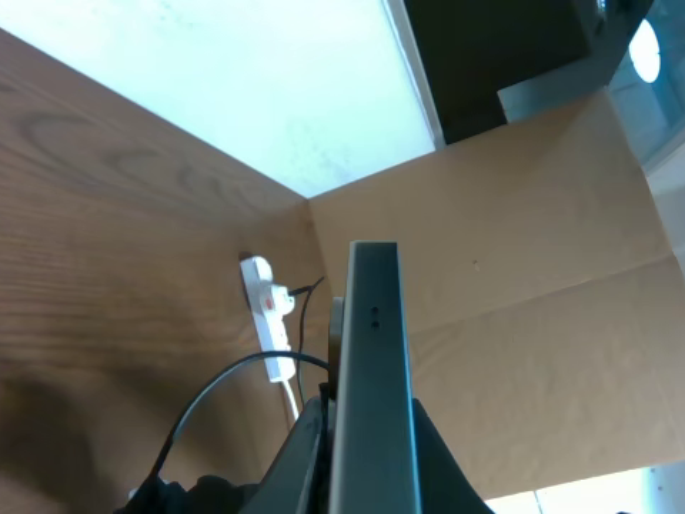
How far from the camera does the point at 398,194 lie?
1.126 m

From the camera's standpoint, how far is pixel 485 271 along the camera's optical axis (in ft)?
3.410

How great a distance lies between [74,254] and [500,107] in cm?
96.8

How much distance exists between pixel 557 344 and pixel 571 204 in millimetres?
311

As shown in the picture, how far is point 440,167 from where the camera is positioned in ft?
3.611

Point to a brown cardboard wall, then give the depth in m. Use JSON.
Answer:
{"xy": [533, 287], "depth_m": 1.003}

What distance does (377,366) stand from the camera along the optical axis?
0.082 m

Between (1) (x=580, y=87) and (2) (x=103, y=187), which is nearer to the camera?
(2) (x=103, y=187)

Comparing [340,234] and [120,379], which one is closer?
[120,379]

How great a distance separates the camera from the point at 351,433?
7.0cm

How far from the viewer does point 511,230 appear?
1030 mm

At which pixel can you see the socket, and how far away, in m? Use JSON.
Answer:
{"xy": [263, 306], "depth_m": 0.759}

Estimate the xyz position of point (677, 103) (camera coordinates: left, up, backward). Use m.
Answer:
(-2.176, 1.000, -2.825)

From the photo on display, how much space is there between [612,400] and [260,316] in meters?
0.746

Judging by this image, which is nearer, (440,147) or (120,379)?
(120,379)

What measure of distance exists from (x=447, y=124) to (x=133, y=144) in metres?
0.760

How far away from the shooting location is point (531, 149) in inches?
40.70

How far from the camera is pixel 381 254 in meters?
0.108

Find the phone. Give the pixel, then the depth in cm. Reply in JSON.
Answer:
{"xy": [376, 373], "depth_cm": 8.1}

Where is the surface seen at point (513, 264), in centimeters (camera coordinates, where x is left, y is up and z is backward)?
(-38.7, -1.8, -102.2)
